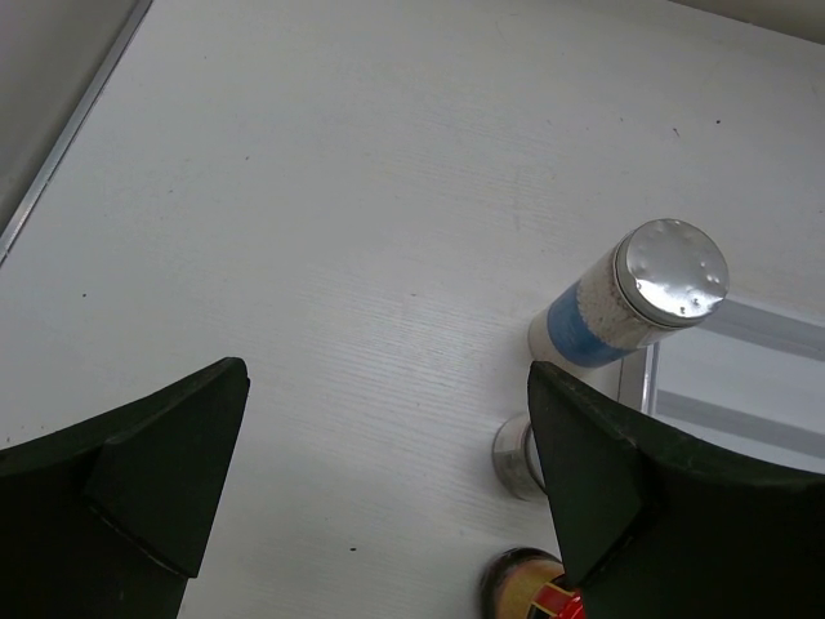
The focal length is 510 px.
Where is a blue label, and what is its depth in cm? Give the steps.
Pixel: (574, 341)
Edge pixels: (555, 301), (605, 364)
Size in the image = sqrt((605 - 555)^2 + (364 - 301)^2) = 80 px
Real size: about 5.2 cm
Distance = focal length * real size / size in the image = 510 * 5.2 / 80 = 33.1 cm
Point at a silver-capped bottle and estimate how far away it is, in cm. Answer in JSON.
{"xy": [660, 283], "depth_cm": 25.4}
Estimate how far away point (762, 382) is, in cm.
39.8
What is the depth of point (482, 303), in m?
0.403
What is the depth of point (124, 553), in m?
0.088
